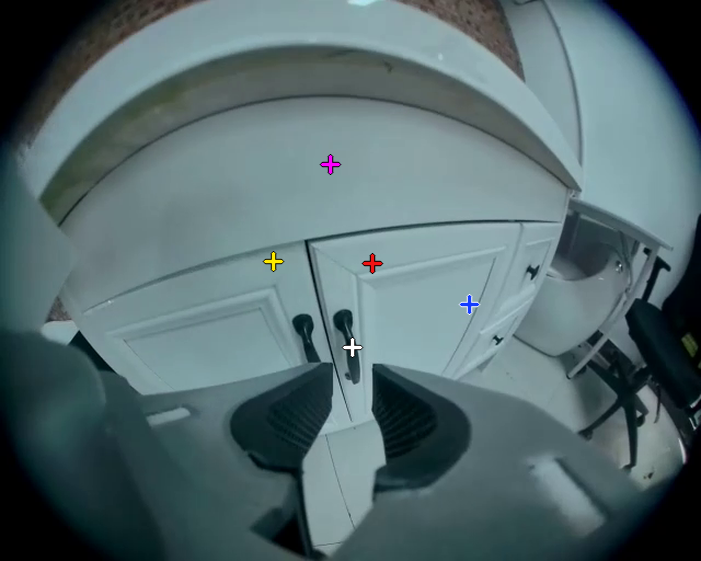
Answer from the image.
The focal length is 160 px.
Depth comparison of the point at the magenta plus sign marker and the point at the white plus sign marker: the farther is the point at the white plus sign marker.
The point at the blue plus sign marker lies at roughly twenty-two centimetres from the camera.
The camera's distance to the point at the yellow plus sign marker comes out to eleven centimetres.
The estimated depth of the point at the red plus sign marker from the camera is thirteen centimetres.
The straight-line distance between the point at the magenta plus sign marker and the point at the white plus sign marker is fifteen centimetres.
